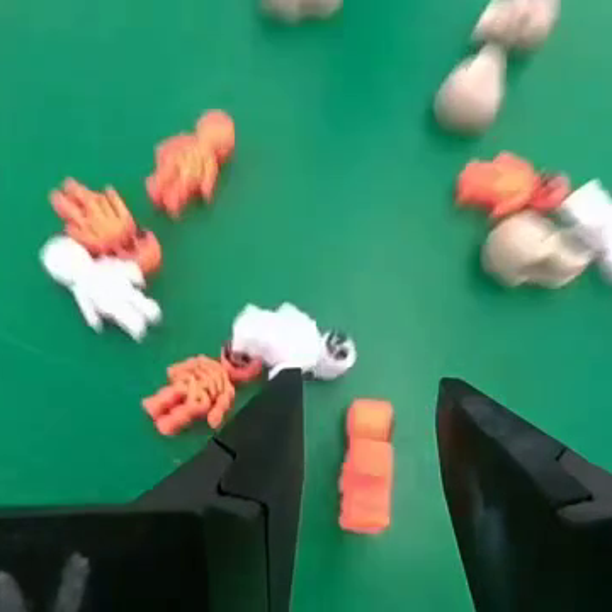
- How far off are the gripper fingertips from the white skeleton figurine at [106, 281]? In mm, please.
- 86 millimetres
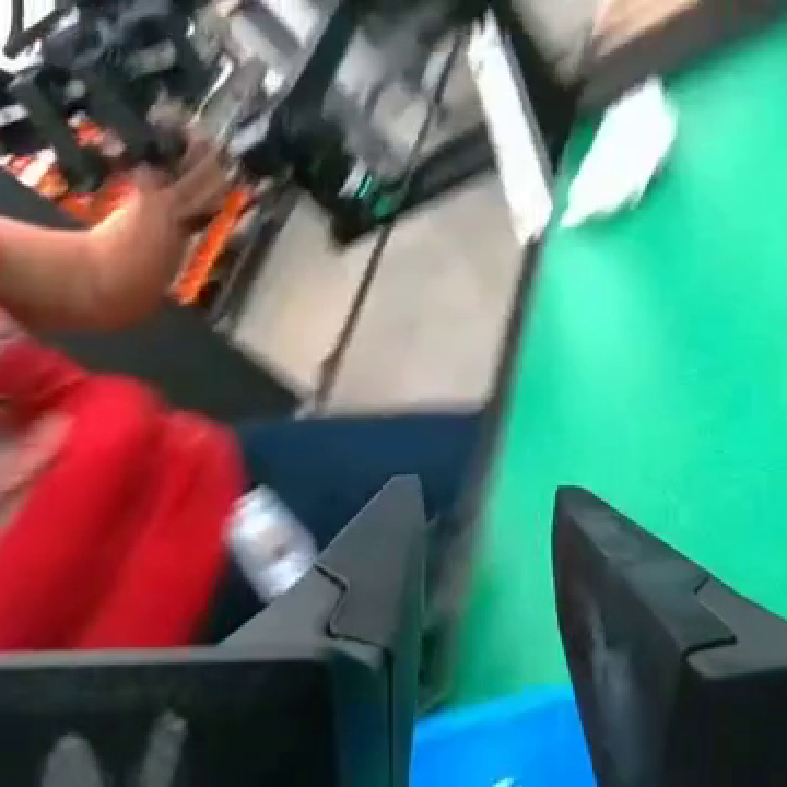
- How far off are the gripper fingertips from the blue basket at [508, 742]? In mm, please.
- 185 millimetres
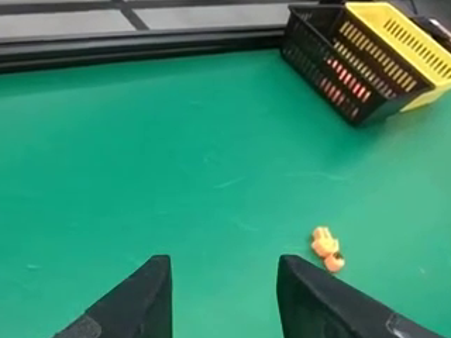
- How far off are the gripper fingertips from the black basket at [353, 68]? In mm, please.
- 410 millimetres
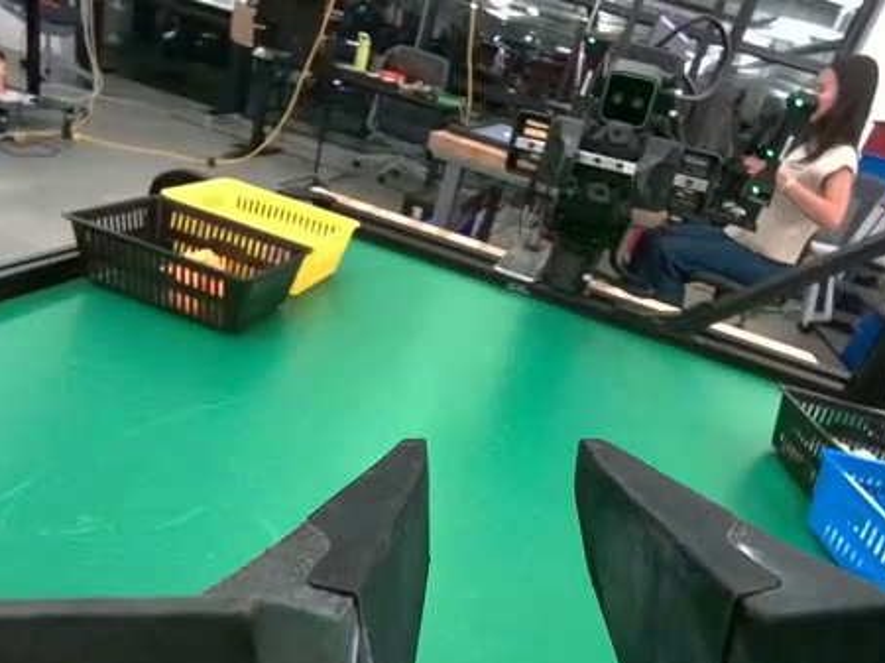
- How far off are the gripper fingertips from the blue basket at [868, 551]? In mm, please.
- 407 millimetres
